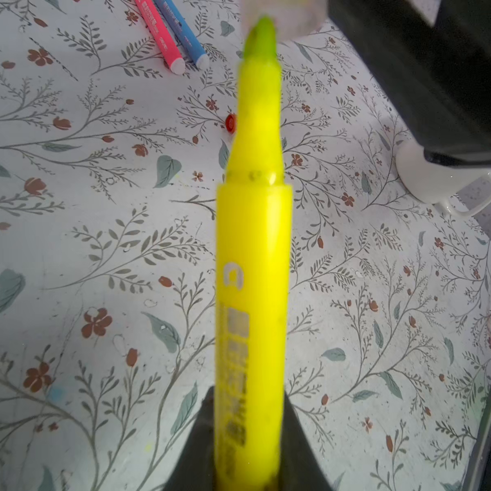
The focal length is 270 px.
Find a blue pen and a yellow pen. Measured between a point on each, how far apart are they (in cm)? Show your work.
Blue pen: at (177, 23), depth ≈ 28.7 cm
Yellow pen: at (245, 377), depth ≈ 5.4 cm
Difference in the image plane ≈ 25.0 cm
Depth difference = 28.7 − 5.4 = 23.3 cm
Total distance = √(difference in the image plane² + depth difference²) = √(25.0² + 23.3²) = 34.2 cm
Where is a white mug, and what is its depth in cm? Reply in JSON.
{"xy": [433, 181], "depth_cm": 36.9}
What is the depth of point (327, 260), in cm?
27.5
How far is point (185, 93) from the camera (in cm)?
27.2
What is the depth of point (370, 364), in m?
0.251
